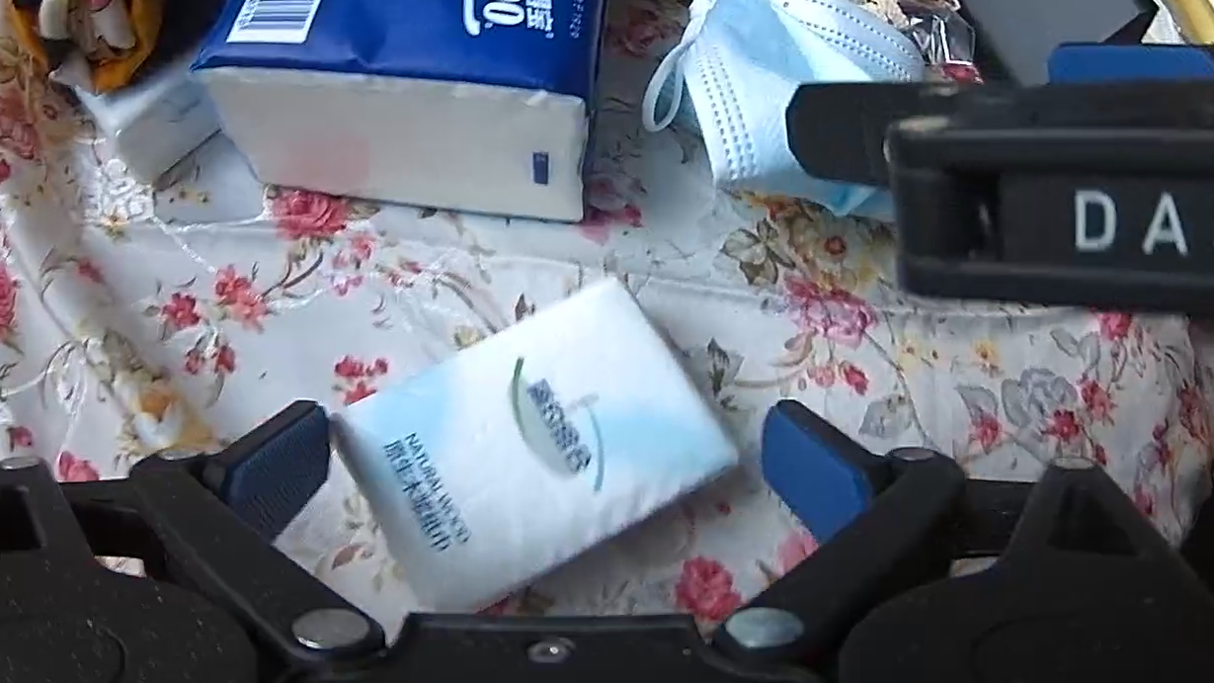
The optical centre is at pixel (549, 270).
1. Where is the small white tissue pack located with respect to the camera? Answer as x, y, z in centimeters, with axes x right, y down, z forward.
[-0.3, 4.1, 13.6]
